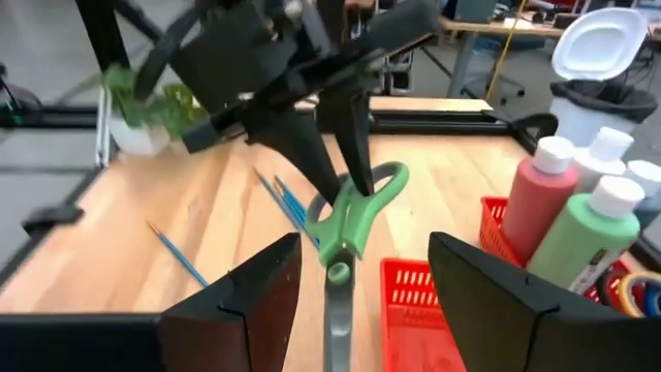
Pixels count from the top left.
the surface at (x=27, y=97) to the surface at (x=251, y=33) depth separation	467 mm
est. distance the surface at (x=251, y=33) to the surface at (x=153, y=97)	409 mm
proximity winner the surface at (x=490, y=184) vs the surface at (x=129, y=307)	the surface at (x=129, y=307)
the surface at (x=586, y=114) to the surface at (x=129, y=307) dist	1977 mm
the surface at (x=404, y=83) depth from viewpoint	2198 mm
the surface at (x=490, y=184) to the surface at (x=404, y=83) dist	1821 mm
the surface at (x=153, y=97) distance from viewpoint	480 mm
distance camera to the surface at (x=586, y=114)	1607 mm
